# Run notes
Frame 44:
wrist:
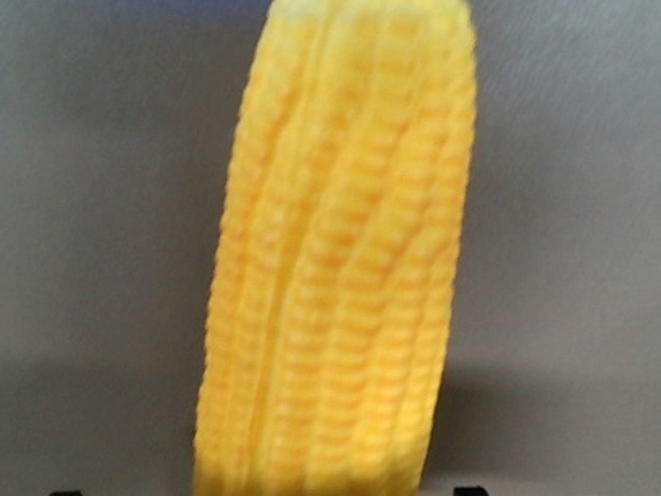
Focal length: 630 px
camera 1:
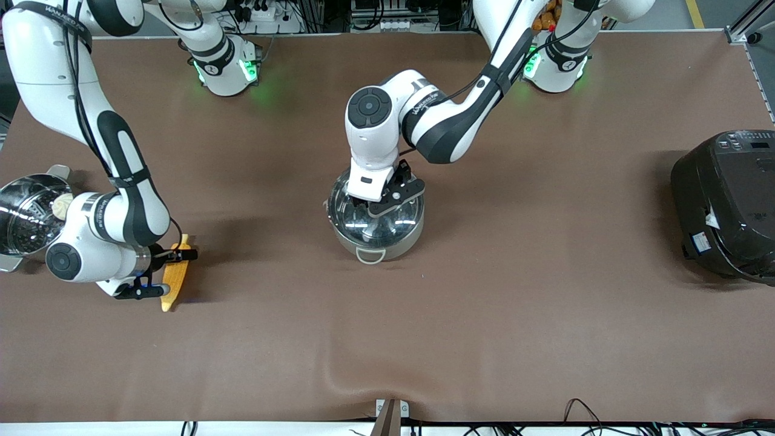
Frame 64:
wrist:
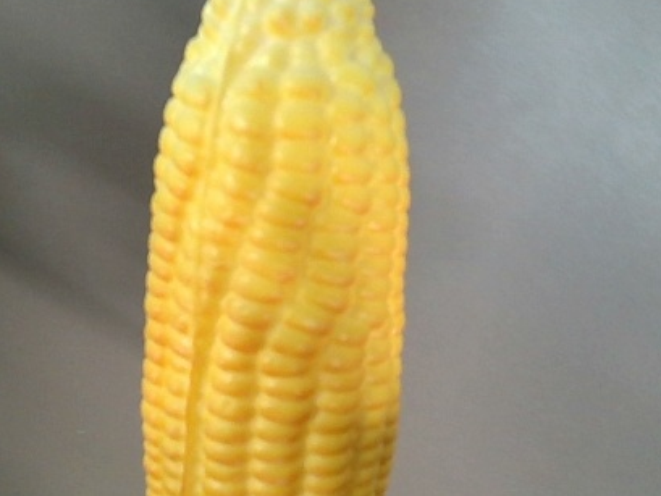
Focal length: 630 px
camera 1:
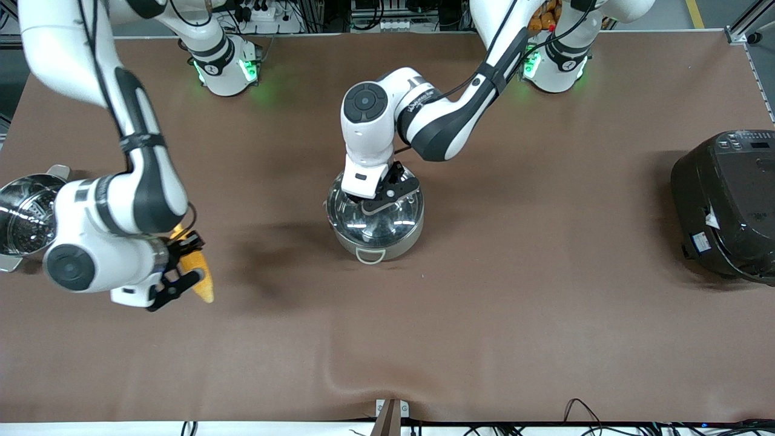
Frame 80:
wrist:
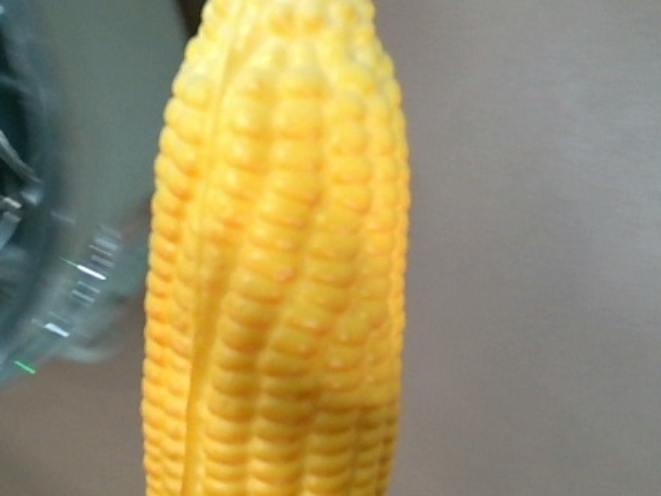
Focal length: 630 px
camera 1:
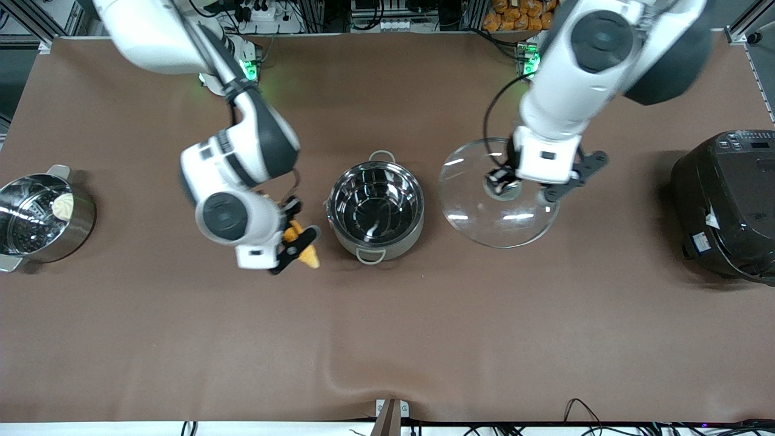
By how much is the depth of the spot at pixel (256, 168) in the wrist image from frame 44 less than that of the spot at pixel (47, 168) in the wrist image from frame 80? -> 8.2 centimeters.
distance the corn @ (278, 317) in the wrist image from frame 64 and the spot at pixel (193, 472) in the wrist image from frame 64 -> 3.4 centimeters.
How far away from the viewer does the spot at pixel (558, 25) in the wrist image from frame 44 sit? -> 13.0 centimeters.
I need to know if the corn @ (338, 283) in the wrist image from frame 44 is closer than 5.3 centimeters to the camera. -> Nope.
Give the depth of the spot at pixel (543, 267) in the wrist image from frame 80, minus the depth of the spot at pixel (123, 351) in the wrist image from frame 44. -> 16.3 centimeters.
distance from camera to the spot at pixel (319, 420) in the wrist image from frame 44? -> 11.4 centimeters.
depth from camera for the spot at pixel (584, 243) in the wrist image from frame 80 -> 31.6 centimeters.
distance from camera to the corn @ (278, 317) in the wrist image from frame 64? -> 9.6 centimeters.
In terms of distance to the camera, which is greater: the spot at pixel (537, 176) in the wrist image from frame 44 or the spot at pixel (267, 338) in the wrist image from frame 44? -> The spot at pixel (537, 176) in the wrist image from frame 44.
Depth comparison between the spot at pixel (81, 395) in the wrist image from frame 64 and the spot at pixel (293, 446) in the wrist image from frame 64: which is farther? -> The spot at pixel (81, 395) in the wrist image from frame 64.
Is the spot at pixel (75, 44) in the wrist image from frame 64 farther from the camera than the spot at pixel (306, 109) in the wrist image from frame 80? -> Yep.
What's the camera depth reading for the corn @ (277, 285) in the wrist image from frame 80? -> 8.9 centimeters.
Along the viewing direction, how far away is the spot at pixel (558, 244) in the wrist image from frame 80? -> 31.8 centimeters.
